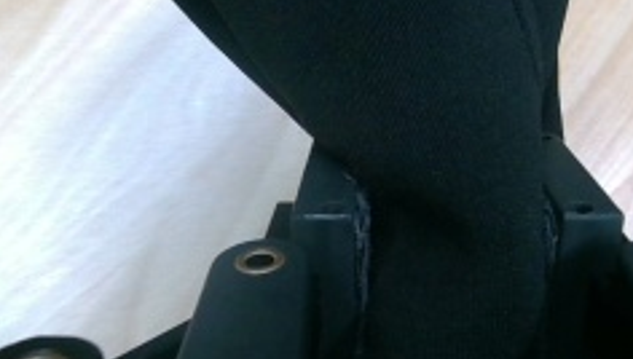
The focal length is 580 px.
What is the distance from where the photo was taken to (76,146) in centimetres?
22.8

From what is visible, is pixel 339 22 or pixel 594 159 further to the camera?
pixel 594 159

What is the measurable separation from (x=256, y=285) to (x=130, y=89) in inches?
7.12

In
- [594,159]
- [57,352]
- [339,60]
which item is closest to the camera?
[57,352]

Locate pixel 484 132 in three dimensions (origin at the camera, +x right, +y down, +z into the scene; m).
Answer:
(0.024, -0.007, 0.082)

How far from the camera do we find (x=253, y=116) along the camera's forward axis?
23.4 cm

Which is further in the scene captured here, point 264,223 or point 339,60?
point 264,223

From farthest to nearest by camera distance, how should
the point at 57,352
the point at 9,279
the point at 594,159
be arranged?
the point at 594,159 → the point at 9,279 → the point at 57,352

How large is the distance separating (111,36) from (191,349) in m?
0.21

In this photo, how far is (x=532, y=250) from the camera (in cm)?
8.0

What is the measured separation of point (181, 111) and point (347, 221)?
0.17m

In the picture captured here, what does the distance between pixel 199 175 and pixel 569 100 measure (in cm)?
15.8

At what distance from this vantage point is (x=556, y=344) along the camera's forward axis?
83 millimetres

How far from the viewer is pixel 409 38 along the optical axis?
0.08 m

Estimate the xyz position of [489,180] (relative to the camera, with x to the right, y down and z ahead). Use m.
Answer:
(0.025, 0.000, 0.082)

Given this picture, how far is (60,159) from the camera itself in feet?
0.74

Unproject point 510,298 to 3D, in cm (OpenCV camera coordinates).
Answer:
(2.8, 1.7, 8.0)

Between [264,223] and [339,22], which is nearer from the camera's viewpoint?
[339,22]

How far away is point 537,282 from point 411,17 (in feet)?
0.14

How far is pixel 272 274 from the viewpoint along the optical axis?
75mm

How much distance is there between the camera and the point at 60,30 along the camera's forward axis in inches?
9.55

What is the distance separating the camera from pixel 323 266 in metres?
0.08
